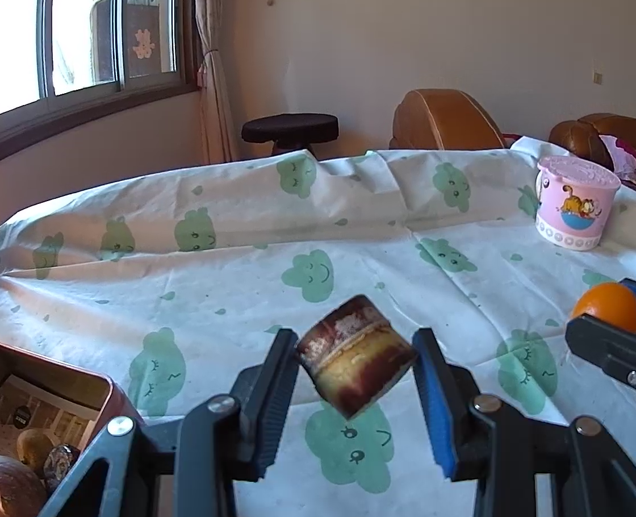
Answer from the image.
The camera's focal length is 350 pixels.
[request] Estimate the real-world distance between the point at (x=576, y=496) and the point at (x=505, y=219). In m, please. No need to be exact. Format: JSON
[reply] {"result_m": 0.37}
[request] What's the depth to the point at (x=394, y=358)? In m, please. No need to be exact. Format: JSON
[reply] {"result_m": 0.10}
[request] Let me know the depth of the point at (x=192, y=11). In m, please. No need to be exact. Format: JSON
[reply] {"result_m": 1.72}
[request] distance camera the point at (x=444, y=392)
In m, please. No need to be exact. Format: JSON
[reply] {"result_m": 0.08}
